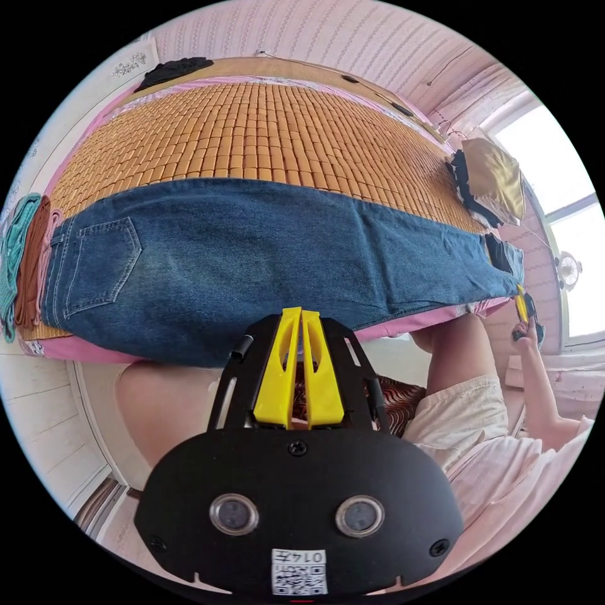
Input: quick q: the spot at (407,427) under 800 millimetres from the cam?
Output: yep
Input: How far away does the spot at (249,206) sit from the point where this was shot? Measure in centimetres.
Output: approx. 28.5 centimetres
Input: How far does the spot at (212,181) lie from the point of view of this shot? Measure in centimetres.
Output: approx. 27.1 centimetres
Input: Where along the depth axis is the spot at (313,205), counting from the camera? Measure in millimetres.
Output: approx. 332 millimetres
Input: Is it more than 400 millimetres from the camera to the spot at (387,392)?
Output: yep
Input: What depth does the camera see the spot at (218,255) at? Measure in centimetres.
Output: approx. 25.6 centimetres
